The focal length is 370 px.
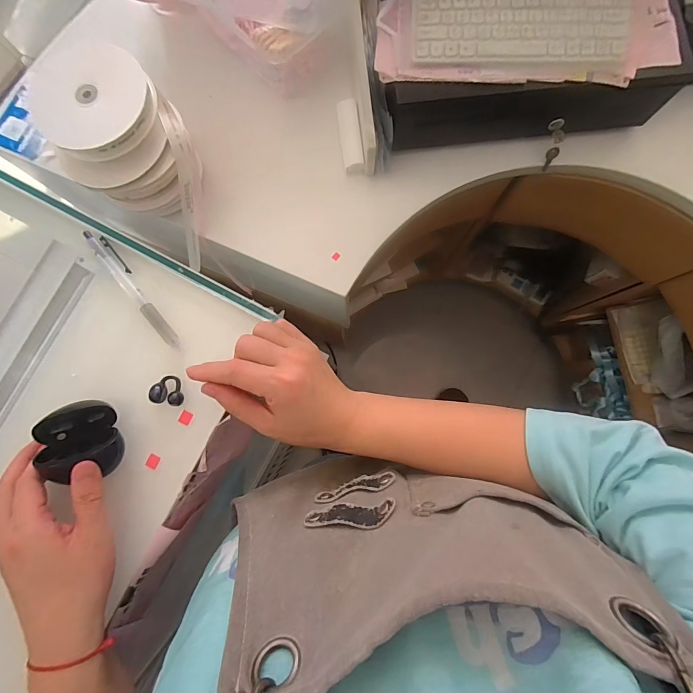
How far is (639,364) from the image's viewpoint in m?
1.023

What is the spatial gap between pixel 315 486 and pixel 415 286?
1164 mm

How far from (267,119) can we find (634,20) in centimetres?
54.4

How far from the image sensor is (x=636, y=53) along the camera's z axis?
0.502 m

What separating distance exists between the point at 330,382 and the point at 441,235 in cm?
86.4

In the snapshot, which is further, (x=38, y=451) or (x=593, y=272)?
(x=593, y=272)

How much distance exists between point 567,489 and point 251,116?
68.5 centimetres

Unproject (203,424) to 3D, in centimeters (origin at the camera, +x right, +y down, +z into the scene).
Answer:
(-12.6, 6.8, 32.5)

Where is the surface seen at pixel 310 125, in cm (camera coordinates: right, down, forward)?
(-6.1, -36.9, 61.9)

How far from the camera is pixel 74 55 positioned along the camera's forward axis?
447 mm

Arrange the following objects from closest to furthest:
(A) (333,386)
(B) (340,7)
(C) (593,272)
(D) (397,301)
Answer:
(A) (333,386) < (B) (340,7) < (C) (593,272) < (D) (397,301)

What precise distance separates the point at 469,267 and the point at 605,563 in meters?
1.131

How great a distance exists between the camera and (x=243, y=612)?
0.684 feet

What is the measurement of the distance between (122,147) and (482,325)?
1.226 metres

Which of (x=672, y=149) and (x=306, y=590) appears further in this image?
(x=672, y=149)

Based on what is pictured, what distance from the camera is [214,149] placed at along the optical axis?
1.990 ft

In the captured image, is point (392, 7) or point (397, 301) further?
point (397, 301)

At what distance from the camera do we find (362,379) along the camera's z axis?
4.873 feet

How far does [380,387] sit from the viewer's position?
4.902 feet

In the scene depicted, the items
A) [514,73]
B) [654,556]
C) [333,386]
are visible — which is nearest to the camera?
[654,556]

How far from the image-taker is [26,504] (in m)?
0.273

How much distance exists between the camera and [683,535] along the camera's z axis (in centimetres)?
20.6

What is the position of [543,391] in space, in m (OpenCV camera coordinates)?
(0.759, 0.173, 1.427)
